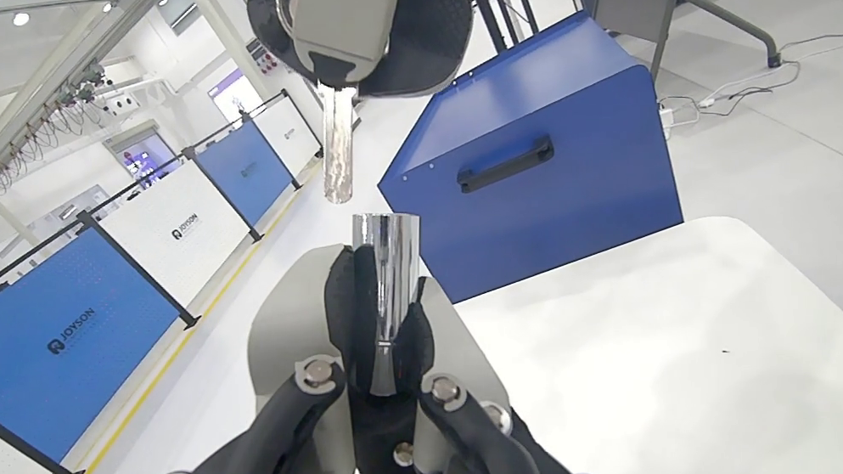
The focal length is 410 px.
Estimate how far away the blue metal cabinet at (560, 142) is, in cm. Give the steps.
Physical size ≈ 40.4 cm
Edges: (390, 204), (657, 108)
Apparent size = √((657 - 390)² + (204 - 108)²) = 284 px
Distance from the camera = focal length · physical size / apparent size = 410 · 40.4 / 284 = 58.3 cm
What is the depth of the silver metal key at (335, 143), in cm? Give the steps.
Physical size ≈ 2.9 cm
Edges: (333, 203), (337, 90)
Apparent size = √((337 - 333)² + (203 - 90)²) = 113 px
Distance from the camera = focal length · physical size / apparent size = 410 · 2.9 / 113 = 10.5 cm
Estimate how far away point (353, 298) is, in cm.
11.0
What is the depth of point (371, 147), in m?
5.088
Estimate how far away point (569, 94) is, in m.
0.536
